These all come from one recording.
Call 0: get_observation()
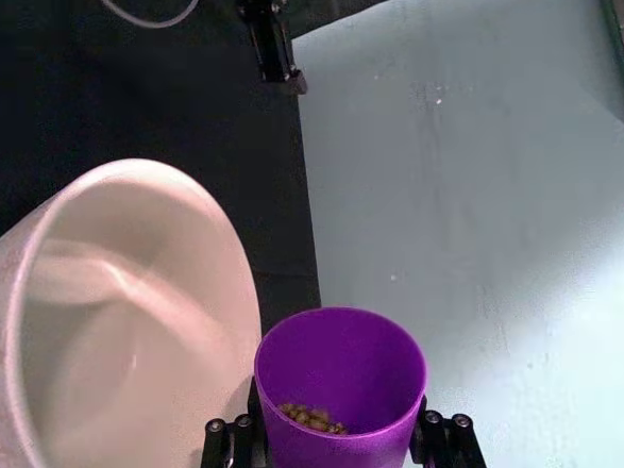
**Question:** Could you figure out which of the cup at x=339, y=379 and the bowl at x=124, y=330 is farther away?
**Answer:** bowl

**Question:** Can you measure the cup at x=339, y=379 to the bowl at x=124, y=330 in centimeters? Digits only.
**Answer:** 12.3

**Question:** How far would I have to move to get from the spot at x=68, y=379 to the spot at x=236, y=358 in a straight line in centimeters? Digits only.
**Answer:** 7.8

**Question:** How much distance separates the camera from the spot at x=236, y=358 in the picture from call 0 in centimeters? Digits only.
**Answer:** 21.6

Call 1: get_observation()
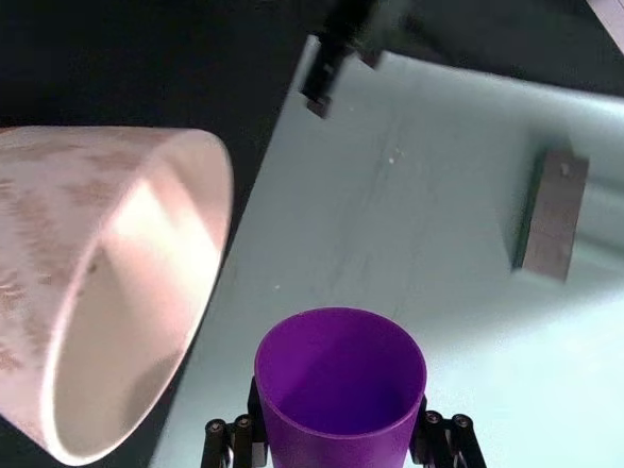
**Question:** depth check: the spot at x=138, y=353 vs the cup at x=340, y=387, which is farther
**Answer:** spot at x=138, y=353

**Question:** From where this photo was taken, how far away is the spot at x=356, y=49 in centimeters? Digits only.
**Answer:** 27.7

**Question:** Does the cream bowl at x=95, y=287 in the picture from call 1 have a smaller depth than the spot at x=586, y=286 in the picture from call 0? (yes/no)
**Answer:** Yes

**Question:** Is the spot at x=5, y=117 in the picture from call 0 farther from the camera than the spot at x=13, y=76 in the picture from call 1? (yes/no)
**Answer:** Yes

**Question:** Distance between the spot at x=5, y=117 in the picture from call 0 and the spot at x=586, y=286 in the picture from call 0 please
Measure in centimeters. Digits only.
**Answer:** 78.2

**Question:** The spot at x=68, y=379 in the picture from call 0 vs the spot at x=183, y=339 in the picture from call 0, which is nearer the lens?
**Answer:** spot at x=68, y=379 in the picture from call 0

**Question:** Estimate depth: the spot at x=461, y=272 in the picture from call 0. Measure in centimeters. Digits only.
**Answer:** 75.5

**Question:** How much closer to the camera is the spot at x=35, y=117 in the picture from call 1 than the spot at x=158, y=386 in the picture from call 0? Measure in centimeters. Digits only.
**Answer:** 3.8

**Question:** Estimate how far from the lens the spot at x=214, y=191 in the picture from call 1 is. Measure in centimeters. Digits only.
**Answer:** 21.1

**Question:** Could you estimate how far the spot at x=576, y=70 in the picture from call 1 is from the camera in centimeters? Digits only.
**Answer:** 79.4

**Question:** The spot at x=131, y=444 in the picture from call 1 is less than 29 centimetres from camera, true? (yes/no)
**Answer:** No

